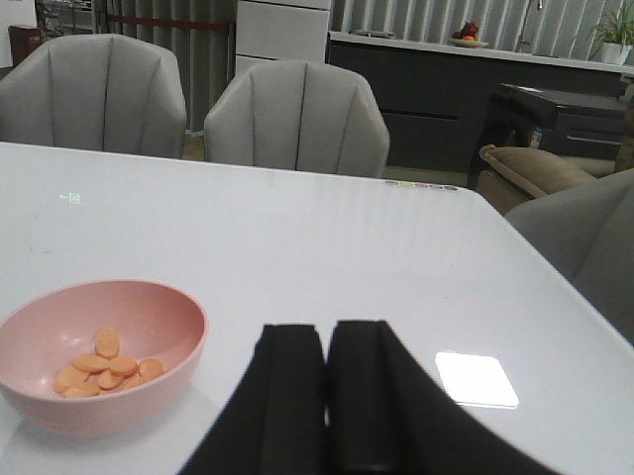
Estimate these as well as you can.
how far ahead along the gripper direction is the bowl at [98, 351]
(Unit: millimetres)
About 221 mm along the axis.
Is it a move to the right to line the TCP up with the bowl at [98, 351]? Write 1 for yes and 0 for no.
0
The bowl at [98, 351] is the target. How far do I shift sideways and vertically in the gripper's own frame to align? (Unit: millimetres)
Shift 170 mm to the left and 152 mm down.
